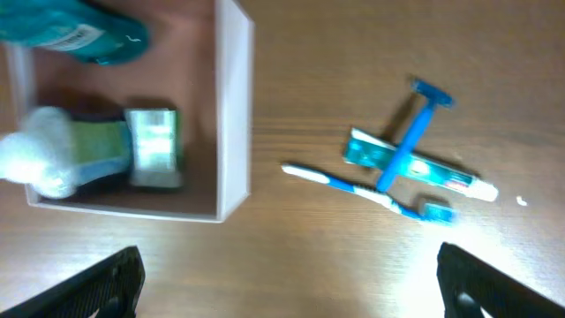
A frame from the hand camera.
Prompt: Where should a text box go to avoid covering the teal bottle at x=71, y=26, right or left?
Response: right

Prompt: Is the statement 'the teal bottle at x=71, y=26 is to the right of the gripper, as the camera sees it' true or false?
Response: false

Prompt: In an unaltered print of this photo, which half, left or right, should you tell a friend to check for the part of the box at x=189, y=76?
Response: left

